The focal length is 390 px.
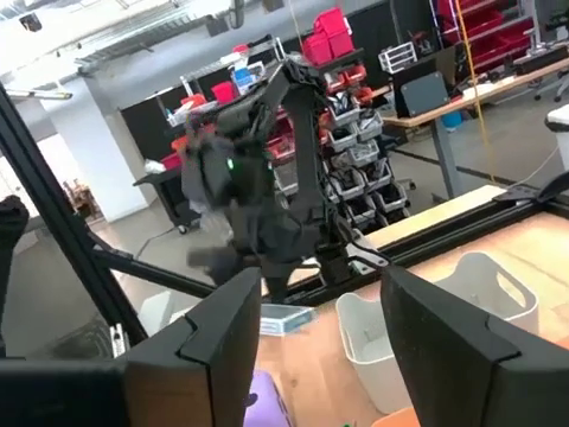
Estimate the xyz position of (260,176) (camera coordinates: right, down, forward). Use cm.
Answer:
(-2.9, -4.4, 45.6)

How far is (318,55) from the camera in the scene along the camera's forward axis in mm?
2099

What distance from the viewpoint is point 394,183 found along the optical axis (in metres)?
2.274

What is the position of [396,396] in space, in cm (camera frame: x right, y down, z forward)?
(11.4, 18.6, 38.6)

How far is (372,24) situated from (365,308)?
4939 mm

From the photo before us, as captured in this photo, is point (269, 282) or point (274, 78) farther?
point (274, 78)

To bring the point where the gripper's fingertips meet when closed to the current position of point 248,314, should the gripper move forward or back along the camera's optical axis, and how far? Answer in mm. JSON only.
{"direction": "back", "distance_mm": 26}

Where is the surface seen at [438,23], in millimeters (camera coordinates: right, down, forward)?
(1853, -2297, 4603)

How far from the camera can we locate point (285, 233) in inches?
18.28

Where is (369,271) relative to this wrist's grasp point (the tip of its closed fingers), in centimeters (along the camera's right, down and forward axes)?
(13.3, 7.8, 53.6)

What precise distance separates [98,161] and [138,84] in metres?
1.052

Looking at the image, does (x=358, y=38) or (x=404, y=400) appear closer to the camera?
(x=404, y=400)

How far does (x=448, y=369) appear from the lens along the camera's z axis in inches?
2.76

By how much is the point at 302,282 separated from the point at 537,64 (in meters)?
2.158

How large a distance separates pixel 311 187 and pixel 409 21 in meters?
4.897

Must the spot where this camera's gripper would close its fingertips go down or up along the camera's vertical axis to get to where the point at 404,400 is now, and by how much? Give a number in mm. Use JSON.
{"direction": "down", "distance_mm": 172}

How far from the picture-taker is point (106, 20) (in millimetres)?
3983

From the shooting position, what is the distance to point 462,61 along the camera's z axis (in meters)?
2.256

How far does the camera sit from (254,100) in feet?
1.628

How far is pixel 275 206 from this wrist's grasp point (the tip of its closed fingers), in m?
0.359

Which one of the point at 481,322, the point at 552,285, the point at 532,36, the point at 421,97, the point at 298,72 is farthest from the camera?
the point at 532,36

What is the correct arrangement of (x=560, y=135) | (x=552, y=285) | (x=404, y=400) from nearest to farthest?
(x=404, y=400)
(x=552, y=285)
(x=560, y=135)

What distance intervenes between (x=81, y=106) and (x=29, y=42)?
85.2 centimetres

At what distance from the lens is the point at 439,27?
4599mm

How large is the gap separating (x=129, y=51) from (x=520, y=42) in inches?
179.42

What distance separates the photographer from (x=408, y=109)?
6.979 feet

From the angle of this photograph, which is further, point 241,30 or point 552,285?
point 241,30
